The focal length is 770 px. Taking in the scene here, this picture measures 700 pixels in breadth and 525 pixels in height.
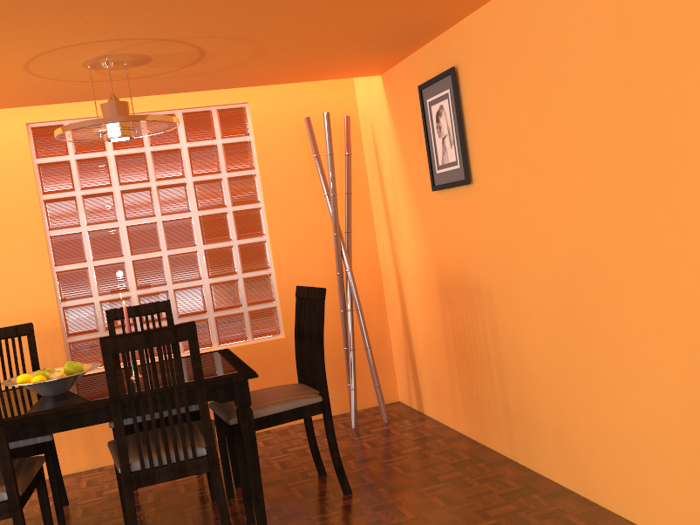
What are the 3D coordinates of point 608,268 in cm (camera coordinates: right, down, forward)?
(76, 2, 227)

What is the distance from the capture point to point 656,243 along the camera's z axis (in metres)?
2.04

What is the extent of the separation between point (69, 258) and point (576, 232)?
2.52 metres

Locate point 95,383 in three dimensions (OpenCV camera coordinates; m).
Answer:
(-0.94, 0.45, 2.86)

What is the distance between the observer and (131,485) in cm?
233

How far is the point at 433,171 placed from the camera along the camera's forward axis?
3329 mm

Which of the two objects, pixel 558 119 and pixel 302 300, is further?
pixel 302 300

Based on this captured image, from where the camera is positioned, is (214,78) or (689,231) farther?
(214,78)

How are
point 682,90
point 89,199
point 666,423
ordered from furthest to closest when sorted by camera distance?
point 89,199
point 666,423
point 682,90

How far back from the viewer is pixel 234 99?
4.02m

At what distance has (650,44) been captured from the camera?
1.96 metres

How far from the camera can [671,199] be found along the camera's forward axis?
197 cm

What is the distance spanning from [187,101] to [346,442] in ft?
6.16

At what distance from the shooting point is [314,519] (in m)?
2.74

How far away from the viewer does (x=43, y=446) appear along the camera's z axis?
2924mm

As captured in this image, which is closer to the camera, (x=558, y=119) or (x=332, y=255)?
(x=558, y=119)

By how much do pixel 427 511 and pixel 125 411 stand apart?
3.54 ft

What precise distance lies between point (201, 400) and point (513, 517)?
1.08m

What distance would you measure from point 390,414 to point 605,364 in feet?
6.04

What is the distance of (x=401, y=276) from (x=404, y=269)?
0.08m

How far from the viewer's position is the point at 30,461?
2.51 metres

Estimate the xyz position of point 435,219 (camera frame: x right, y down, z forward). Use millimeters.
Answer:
(379, -191, 3431)

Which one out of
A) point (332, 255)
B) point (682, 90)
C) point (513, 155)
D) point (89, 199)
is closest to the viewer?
point (682, 90)
